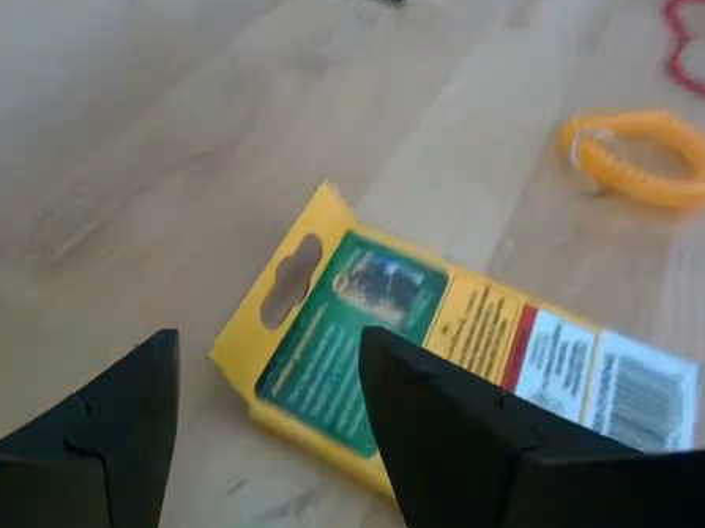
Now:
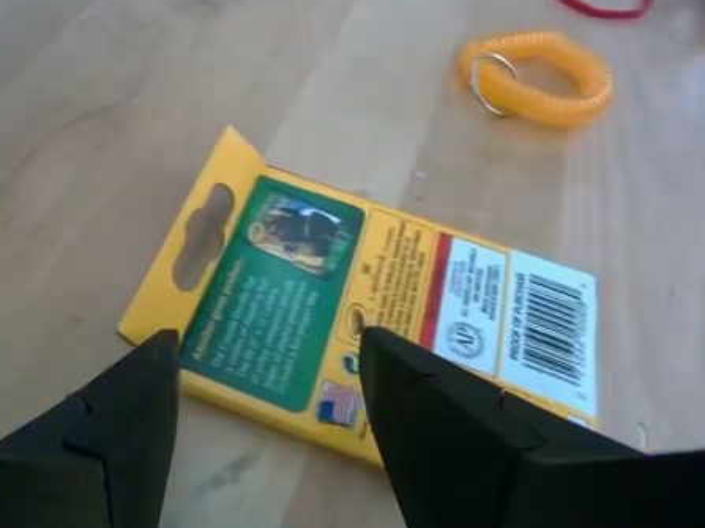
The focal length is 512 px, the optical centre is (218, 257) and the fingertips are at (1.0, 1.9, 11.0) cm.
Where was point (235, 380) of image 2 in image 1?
[308, 420]
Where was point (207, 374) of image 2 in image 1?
[282, 410]
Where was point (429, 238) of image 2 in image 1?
[513, 307]
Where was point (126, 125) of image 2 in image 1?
[229, 170]
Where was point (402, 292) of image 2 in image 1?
[480, 356]
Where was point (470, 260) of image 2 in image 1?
[555, 334]
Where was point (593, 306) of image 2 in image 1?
[692, 396]
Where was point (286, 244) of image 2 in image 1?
[368, 297]
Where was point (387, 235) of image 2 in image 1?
[469, 299]
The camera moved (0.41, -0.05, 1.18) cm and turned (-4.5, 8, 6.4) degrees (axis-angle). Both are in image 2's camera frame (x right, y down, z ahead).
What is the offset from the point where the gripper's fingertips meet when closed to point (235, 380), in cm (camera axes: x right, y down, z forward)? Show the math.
Same point in image 1: (308, 420)
Lens distortion: small
Corrected for the turn = (308, 420) rotated by (4.5, -8, -6.4) degrees = (249, 368)
Disparity in x = 249 - 235 = 14 px
Pixels from centre = 249 - 218 = 31 px
Depth = (focal length * move right - pixels from centre * move ahead) / disparity = (512 * 0.41 - 31 * 1.18) / 14 = (209.92 - 36.58) / 14 = 173.34 / 14 = 12.4 cm
Right of the camera = (x - centre x) * depth / focal length = (235 - 218) * 12.4 / 512 = 0.4 cm
Down from the camera = (y - centre y) * depth / focal length = (380 - 257) * 12.4 / 512 = 3.0 cm
Offset = (right, down, depth) - fingertips = (0.4, 3.0, 12.4) - (1.0, 1.9, 11.0) = (-0.6, 1.1, 1.4) cm
Between the fingers? maybe
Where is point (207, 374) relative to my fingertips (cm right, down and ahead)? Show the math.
Same point in image 1: (282, 410)
Lens distortion: small
Corrected for the turn = (282, 410) rotated by (4.5, -8, -6.4) degrees = (224, 362)
Disparity in x = 224 - 207 = 17 px
Pixels from centre = 224 - 218 = 6 px
Depth = (focal length * move right - pixels from centre * move ahead) / disparity = (512 * 0.41 - 6 * 1.18) / 17 = (209.92 - 7.08) / 17 = 202.84 / 17 = 11.9 cm
Right of the camera = (x - centre x) * depth / focal length = (207 - 218) * 11.9 / 512 = -0.3 cm
Down from the camera = (y - centre y) * depth / focal length = (374 - 257) * 11.9 / 512 = 2.7 cm
Offset = (right, down, depth) - fingertips = (-0.3, 2.7, 11.9) - (1.0, 1.9, 11.0) = (-1.3, 0.8, 0.9) cm
Between the fingers? maybe
